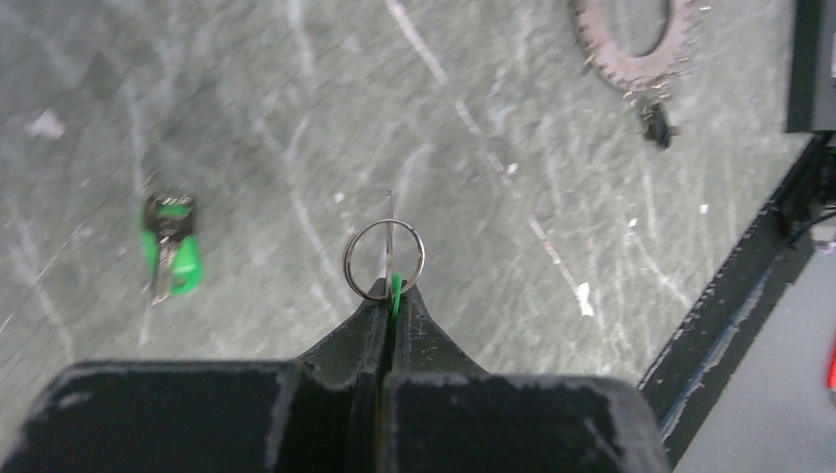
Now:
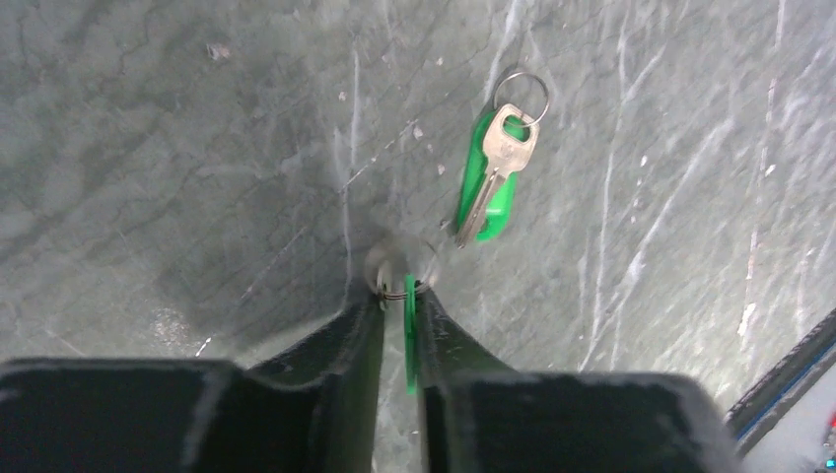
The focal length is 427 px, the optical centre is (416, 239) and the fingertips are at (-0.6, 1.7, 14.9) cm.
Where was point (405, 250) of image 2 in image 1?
[115, 314]
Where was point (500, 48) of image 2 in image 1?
[137, 160]
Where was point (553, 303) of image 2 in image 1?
[301, 327]
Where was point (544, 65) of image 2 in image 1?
[186, 159]
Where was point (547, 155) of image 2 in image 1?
[225, 217]
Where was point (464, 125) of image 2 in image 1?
[129, 216]
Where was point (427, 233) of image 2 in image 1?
[130, 297]
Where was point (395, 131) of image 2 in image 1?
[66, 235]
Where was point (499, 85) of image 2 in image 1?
[147, 183]
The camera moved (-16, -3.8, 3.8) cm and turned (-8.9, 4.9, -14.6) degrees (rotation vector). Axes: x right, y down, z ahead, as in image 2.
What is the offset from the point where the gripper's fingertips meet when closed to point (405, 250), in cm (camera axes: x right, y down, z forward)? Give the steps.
Match in image 1: (115, 314)
Lens distortion: small
With the camera's turn undone = (115, 314) rotated by (8.9, -4.9, 14.6) degrees = (56, 162)
Parallax in x = 56 − 405 = -349 px
Pixels from centre = 56 − 416 = -360 px
Depth = (focal length × move right − pixels from centre × move ahead) ÷ parallax = (427 × (-16) − (-360) × 3.8) ÷ (-349) = (-6832 − (-1368)) ÷ (-349) = -5464 ÷ (-349) = 15.7 cm
Right of the camera = (x − centre x) × depth ÷ focal length = (405 − 416) × 15.7 ÷ 427 = -0.4 cm
Down from the camera = (y − centre y) × depth ÷ focal length = (250 − 239) × 15.7 ÷ 427 = 0.4 cm
Offset = (right, down, depth) − fingertips = (-0.4, 0.4, 15.7) − (-0.6, 1.7, 14.9) = (0.2, -1.3, 0.8) cm
Would closing now pinch that exact spot? maybe
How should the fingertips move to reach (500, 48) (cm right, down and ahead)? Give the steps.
Match in image 1: (137, 160)
Lens distortion: small
With the camera's turn undone = (137, 160) rotated by (8.9, -4.9, 14.6) degrees = (106, -1)
Parallax in x = 106 − 500 = -394 px
Pixels from centre = 106 − 416 = -310 px
Depth = (focal length × move right − pixels from centre × move ahead) ÷ parallax = (427 × (-16) − (-310) × 3.8) ÷ (-394) = (-6832 − (-1178)) ÷ (-394) = -5654 ÷ (-394) = 14.4 cm
Right of the camera = (x − centre x) × depth ÷ focal length = (500 − 416) × 14.4 ÷ 427 = 2.8 cm
Down from the camera = (y − centre y) × depth ÷ focal length = (48 − 239) × 14.4 ÷ 427 = -6.4 cm
Offset = (right, down, depth) − fingertips = (2.8, -6.4, 14.4) − (-0.6, 1.7, 14.9) = (3.4, -8.1, -0.5) cm
Would closing now pinch that exact spot? no
